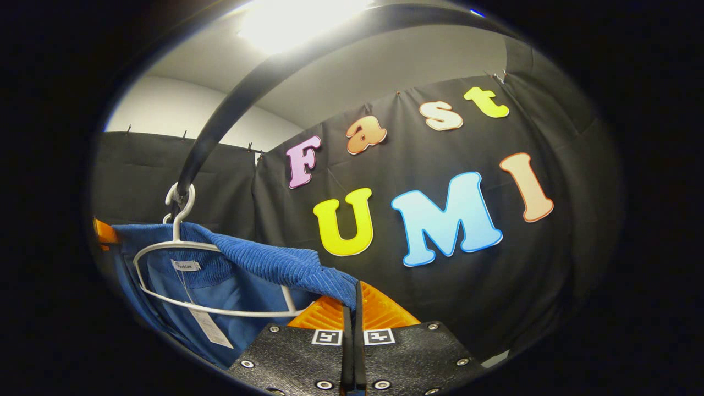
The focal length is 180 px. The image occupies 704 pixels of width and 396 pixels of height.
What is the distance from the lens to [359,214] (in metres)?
0.74

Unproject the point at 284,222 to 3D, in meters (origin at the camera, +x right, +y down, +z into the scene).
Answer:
(-0.418, 0.138, 0.996)

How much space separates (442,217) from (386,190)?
0.26 meters

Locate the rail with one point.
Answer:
(236,104)

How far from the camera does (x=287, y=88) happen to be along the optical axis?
5.716ft

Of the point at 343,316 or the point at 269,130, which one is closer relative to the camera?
the point at 343,316

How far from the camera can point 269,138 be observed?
227.6 cm

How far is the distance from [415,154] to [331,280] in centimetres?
69.4

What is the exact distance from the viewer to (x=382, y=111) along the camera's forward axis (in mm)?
838

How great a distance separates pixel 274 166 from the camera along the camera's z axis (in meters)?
1.17

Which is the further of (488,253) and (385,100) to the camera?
(385,100)

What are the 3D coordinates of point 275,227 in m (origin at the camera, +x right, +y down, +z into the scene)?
(-0.498, 0.182, 1.040)

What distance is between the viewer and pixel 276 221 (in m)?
1.05

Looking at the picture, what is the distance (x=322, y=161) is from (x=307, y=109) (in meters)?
1.97

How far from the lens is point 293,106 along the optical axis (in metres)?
2.15

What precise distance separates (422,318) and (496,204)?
20.44 inches

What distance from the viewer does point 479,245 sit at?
0.45 m

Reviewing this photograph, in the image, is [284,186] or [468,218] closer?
[468,218]
